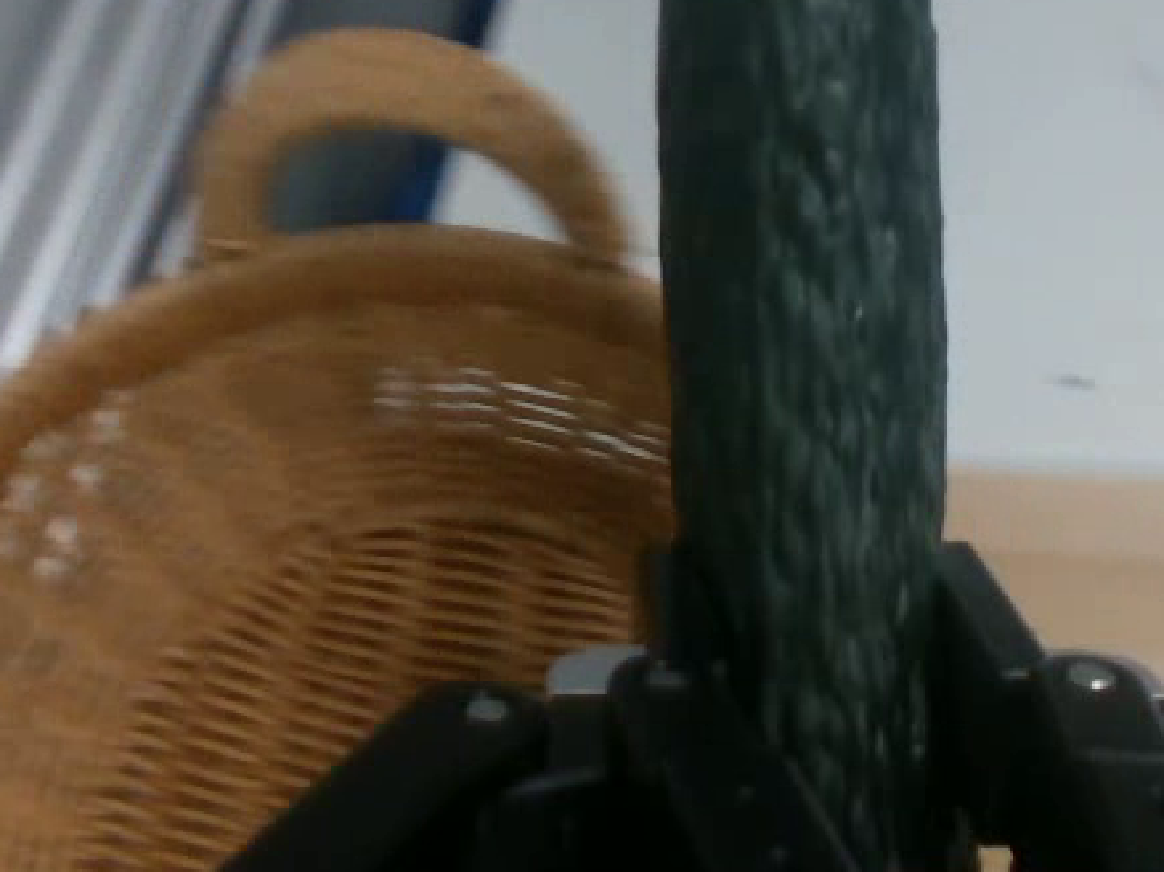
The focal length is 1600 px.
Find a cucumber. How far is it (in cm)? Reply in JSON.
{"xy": [802, 237], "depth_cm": 14.5}
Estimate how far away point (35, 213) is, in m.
0.507
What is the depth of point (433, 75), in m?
0.344
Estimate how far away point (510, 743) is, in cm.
12.7
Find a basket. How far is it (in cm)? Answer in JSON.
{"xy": [200, 581], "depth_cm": 38.0}
